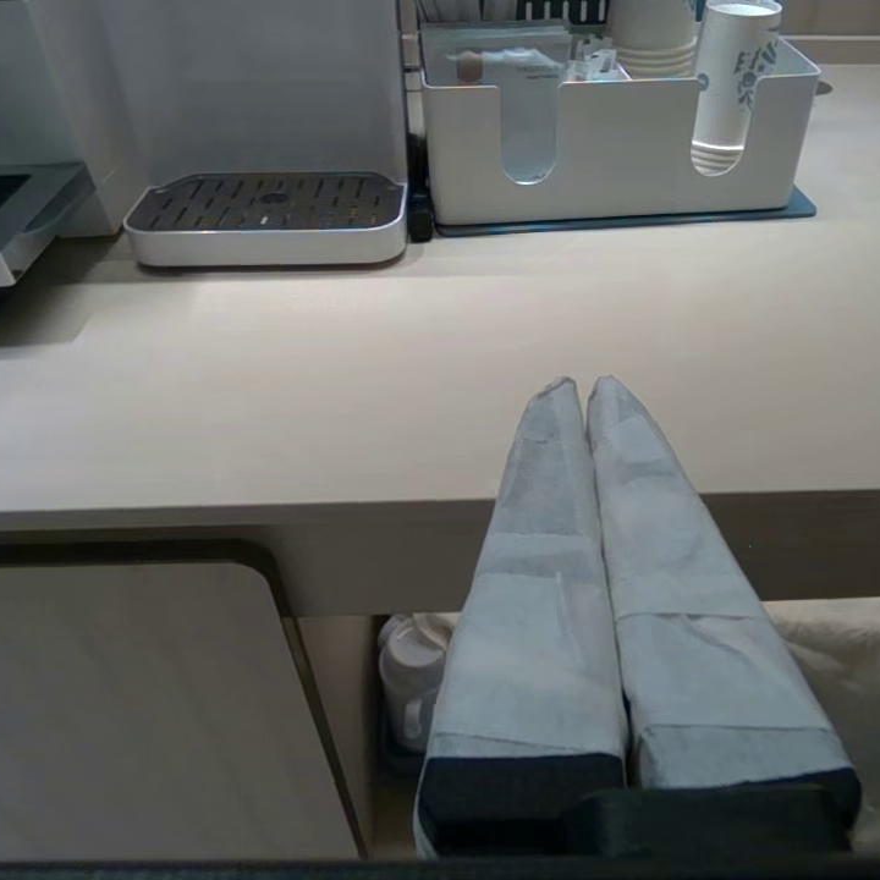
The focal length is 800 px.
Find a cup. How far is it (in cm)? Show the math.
Pixel: (740, 38)
Endpoints: (696, 67), (760, 77)
Apparent span = √((760 − 696)² + (77 − 67)²) = 65 px
Actual span ≈ 4.5 cm
Distance from the camera = focal length × actual span ÷ apparent span = 800 × 4.5 ÷ 65 = 55.4 cm
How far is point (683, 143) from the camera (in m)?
0.571
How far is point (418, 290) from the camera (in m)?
0.532
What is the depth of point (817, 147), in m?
0.722
